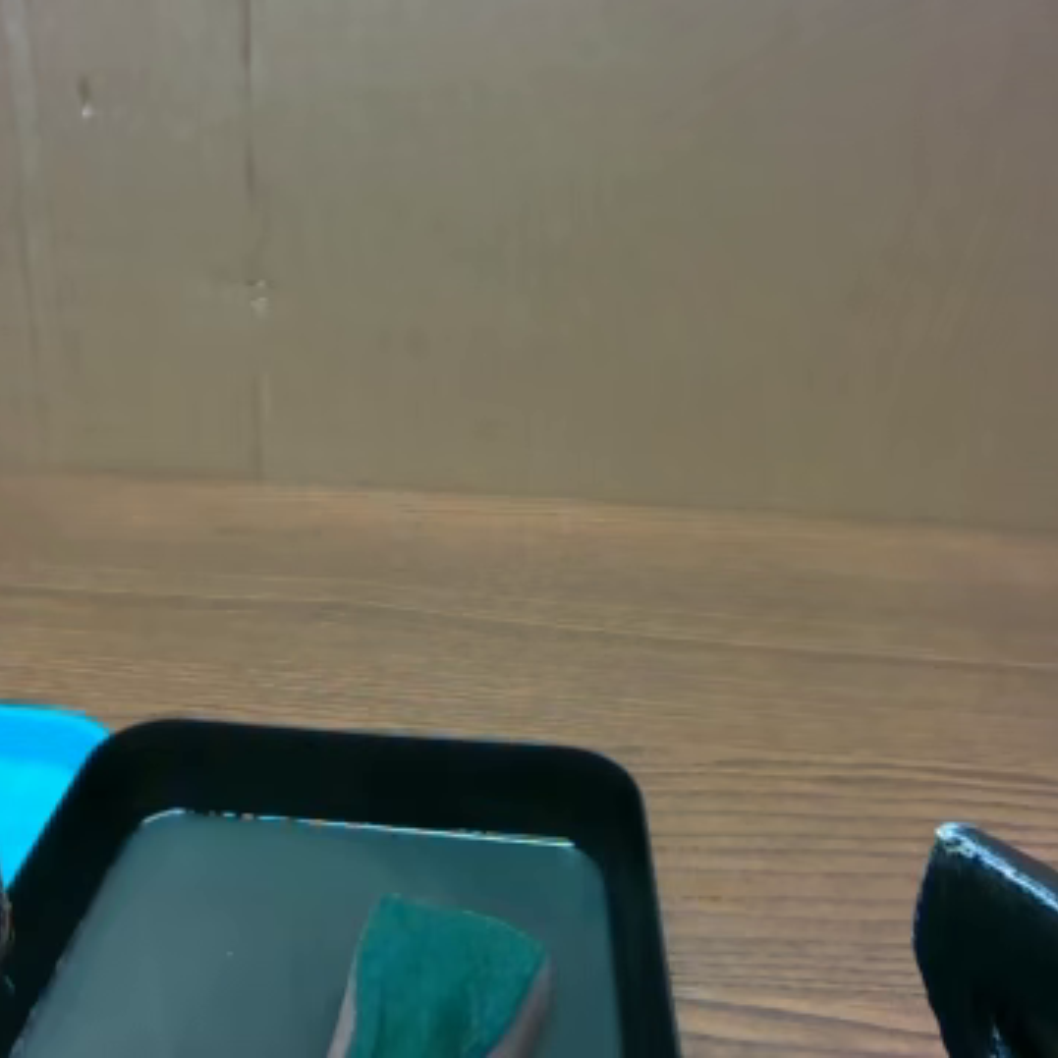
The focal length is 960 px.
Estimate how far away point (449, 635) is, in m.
0.478
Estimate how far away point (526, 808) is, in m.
0.339
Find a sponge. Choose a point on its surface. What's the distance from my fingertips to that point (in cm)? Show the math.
Where the fingertips would meet: pixel (452, 875), depth ≈ 9.5 cm
Sponge: pixel (452, 974), depth ≈ 26.4 cm
Ahead = object depth - fingertip depth = 26.4 - 9.5 = 16.9 cm
Right of the fingertips ≈ 0.0 cm
Down from the fingertips ≈ 9.0 cm
Straight-line distance = √(ahead² + right² + down²) = √(16.9² + 0.0² + 9.0²) = 19.1 cm
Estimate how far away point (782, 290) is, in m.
0.573
